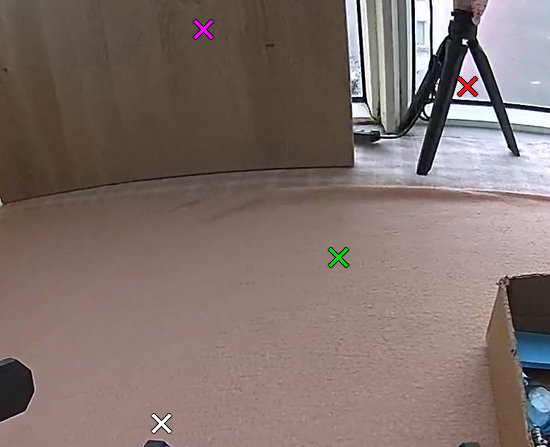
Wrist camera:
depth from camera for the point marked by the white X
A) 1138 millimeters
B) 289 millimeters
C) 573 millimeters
B) 289 millimeters
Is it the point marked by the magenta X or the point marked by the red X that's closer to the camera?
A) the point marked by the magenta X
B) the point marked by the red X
A) the point marked by the magenta X
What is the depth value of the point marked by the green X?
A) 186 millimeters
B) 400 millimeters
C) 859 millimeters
B) 400 millimeters
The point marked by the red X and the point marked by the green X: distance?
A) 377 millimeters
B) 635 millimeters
A) 377 millimeters
